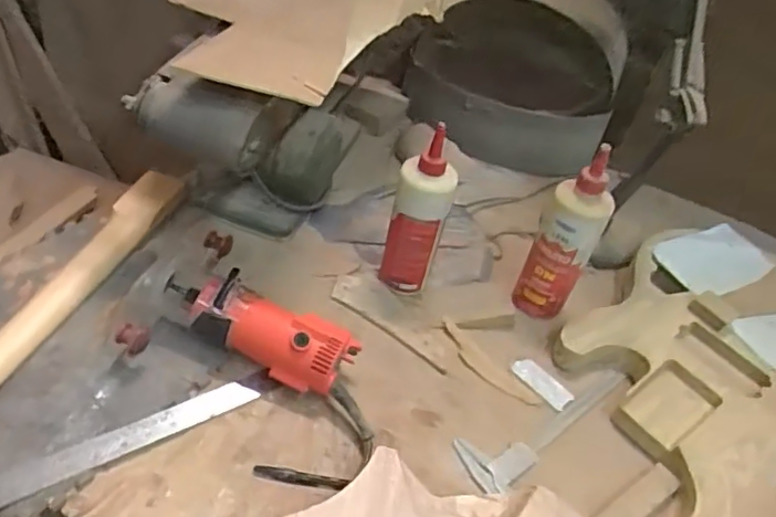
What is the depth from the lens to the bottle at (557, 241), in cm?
78.9
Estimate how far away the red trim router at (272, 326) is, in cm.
73.7
